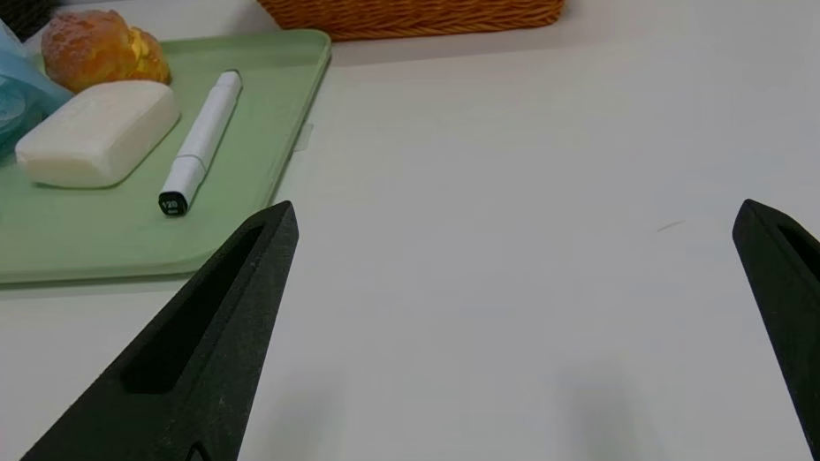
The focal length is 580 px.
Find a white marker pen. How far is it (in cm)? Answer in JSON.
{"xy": [198, 148], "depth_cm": 32.6}
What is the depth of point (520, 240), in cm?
26.9
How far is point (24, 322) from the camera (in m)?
0.257
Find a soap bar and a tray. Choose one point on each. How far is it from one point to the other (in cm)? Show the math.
Soap bar: pixel (84, 148), depth ≈ 31.4 cm
Tray: pixel (68, 234), depth ≈ 30.0 cm
Difference in the image plane ≈ 4.8 cm
Depth difference = 31.4 − 30.0 = 1.4 cm
Total distance = √(difference in the image plane² + depth difference²) = √(4.8² + 1.4²) = 5.0 cm
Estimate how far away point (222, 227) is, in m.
0.294
